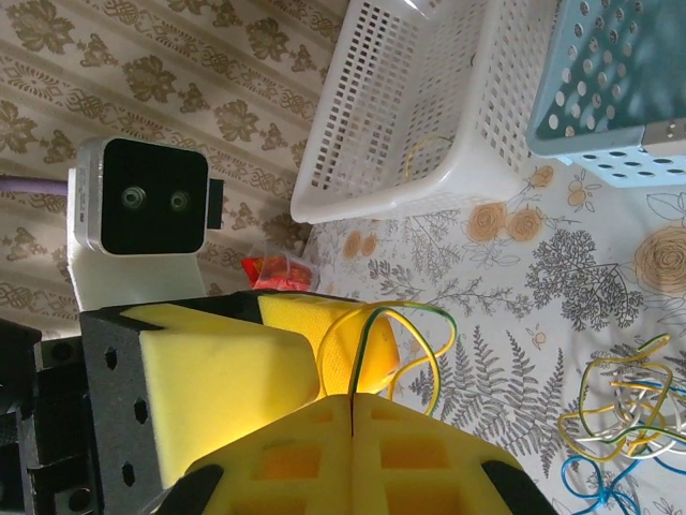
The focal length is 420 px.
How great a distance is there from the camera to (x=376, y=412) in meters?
0.082

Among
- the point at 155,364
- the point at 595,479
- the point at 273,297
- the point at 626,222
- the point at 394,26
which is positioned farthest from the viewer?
the point at 394,26

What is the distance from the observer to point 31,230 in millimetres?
567

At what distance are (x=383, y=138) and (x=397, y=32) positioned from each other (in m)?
0.143

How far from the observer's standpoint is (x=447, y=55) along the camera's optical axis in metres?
0.485

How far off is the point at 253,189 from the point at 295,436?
656 millimetres

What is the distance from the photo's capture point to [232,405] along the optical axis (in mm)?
92

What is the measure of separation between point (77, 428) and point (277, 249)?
457 millimetres

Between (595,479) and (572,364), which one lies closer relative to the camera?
(595,479)

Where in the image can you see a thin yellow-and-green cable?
(429, 317)

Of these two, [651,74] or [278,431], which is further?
[651,74]

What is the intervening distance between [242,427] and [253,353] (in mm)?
16

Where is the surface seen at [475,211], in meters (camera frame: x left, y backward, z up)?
(-0.116, -0.376, 0.041)

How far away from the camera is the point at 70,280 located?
595 millimetres

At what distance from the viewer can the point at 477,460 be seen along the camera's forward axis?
0.063m

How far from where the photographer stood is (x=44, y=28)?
21.36 inches

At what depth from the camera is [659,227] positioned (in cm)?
24.3

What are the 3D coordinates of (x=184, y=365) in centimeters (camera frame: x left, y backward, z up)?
(3.5, -9.1, -2.4)
